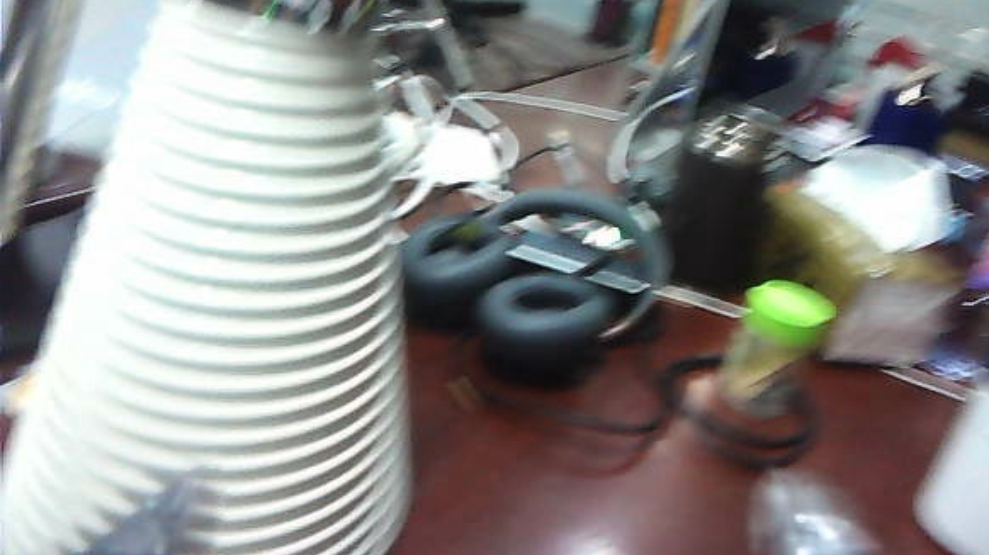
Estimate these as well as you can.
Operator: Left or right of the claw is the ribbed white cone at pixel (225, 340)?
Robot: left
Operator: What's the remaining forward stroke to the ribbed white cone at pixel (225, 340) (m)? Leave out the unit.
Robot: 0.145
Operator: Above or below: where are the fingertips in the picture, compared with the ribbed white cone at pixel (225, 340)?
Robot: below
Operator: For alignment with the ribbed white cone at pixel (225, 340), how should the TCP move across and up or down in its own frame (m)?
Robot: 0.108 left, 0.094 down
